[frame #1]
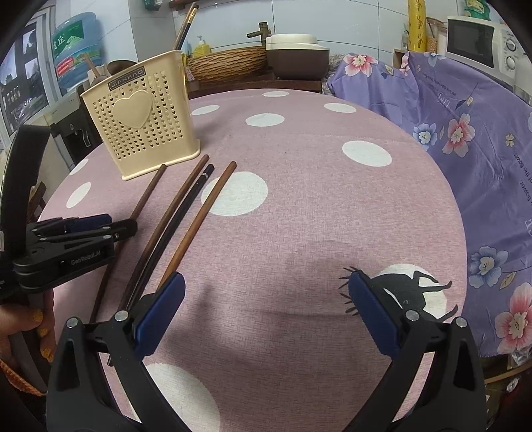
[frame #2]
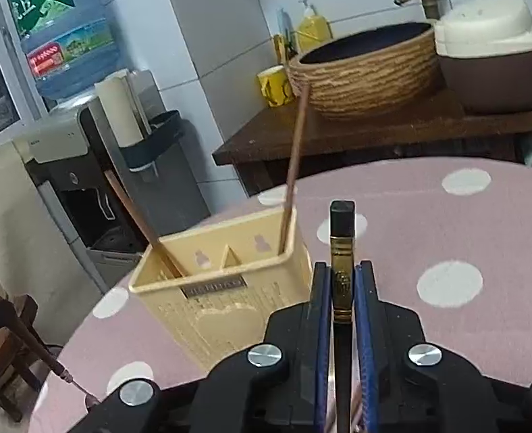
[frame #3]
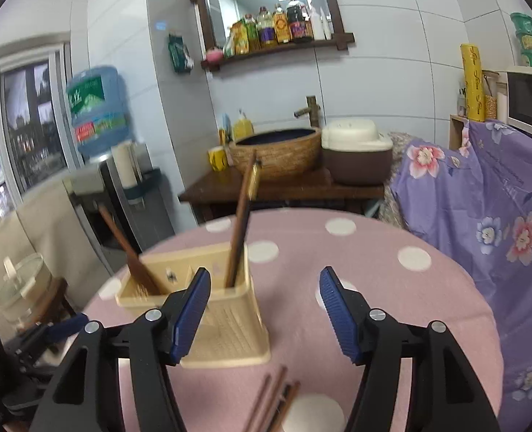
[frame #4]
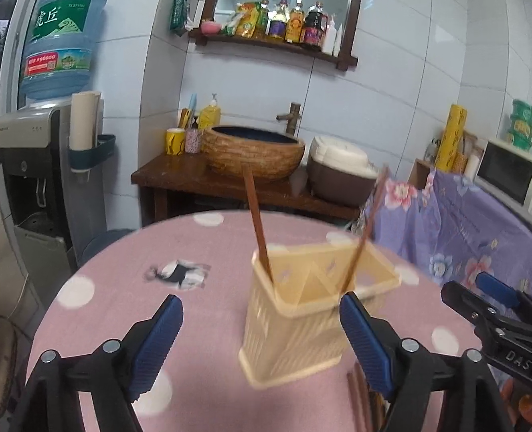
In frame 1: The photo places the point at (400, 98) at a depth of fifty-five centimetres.
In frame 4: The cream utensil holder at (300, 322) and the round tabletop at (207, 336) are seventeen centimetres apart.
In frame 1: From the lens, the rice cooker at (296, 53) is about fifty-two centimetres away.
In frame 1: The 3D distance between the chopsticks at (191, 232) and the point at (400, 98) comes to eighty-two centimetres.
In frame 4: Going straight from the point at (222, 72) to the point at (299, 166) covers fifty-eight centimetres.
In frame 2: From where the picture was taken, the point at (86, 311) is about one hundred twenty-four centimetres away.
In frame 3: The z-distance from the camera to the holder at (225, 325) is twenty centimetres.
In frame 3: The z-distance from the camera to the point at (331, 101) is ninety-four centimetres.
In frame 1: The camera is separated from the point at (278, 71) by sixty-one centimetres.
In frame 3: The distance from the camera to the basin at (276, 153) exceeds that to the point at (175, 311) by sixty-four centimetres.
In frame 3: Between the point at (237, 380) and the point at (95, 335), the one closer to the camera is the point at (95, 335).
